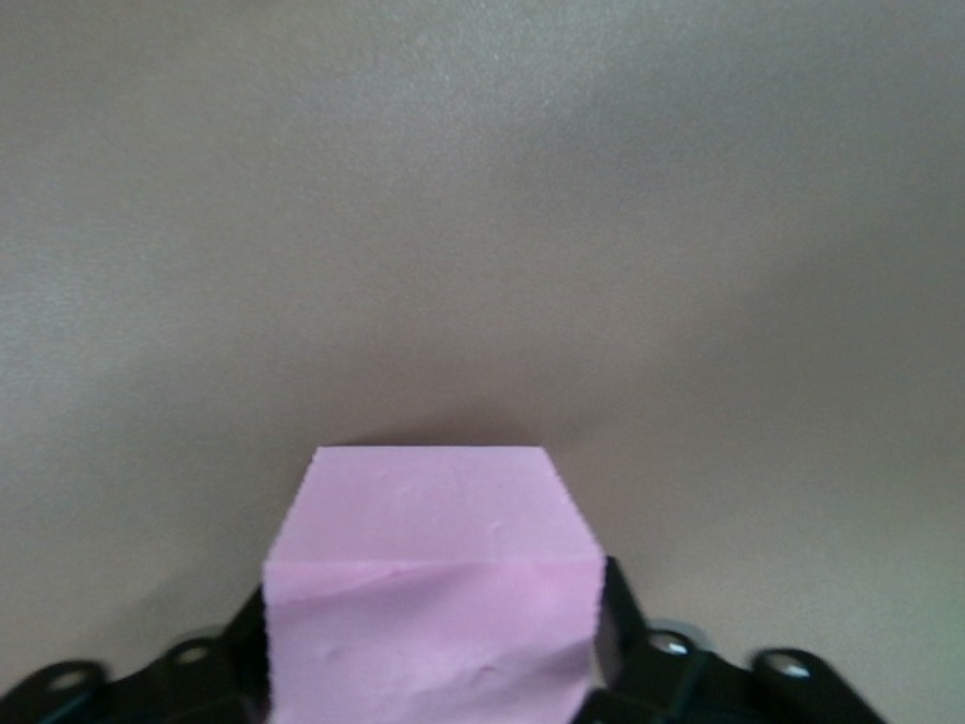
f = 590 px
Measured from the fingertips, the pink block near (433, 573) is 0.063 meters away.
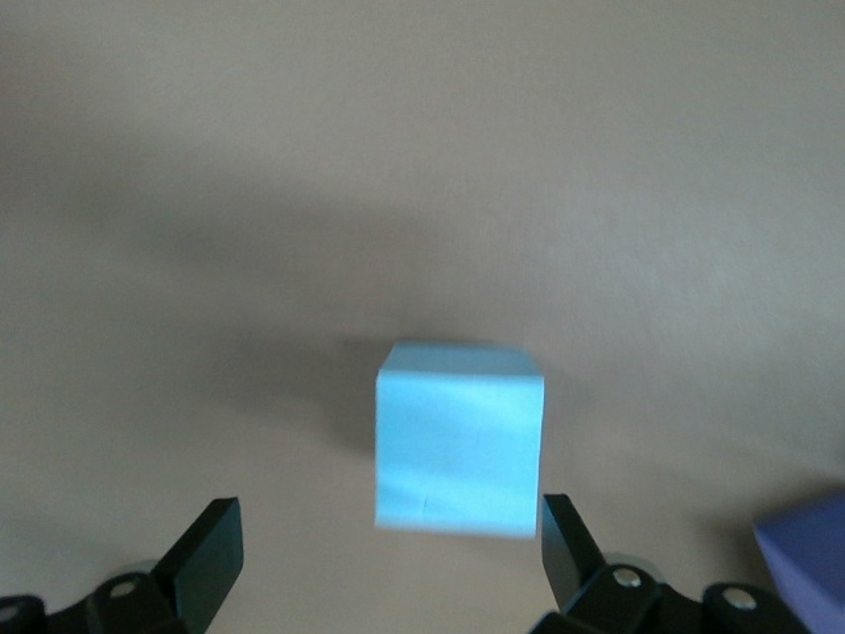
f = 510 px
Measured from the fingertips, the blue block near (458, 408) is 0.043 meters away.
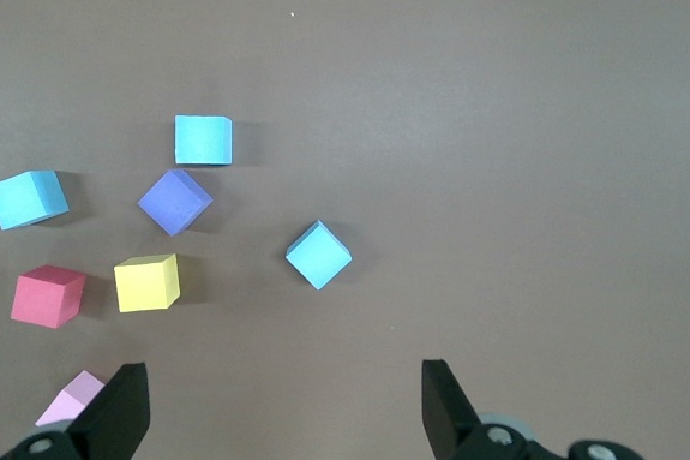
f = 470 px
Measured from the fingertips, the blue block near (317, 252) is 0.425 meters away.
